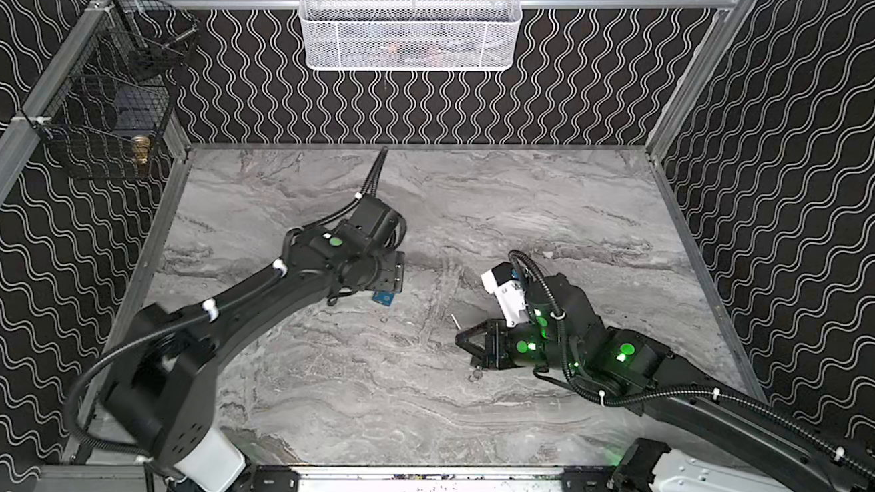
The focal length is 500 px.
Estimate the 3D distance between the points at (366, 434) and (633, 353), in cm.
45.8
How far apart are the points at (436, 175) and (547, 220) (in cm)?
26.9
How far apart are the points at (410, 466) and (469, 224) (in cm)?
49.1
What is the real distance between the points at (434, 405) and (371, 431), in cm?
11.4
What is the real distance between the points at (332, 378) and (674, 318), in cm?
65.2
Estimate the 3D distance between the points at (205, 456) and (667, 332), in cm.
80.8
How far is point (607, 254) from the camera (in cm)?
103.8
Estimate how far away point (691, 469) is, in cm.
61.2
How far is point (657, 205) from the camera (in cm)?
111.5
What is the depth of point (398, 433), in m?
0.823
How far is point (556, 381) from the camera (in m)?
0.643
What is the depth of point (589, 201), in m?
1.126
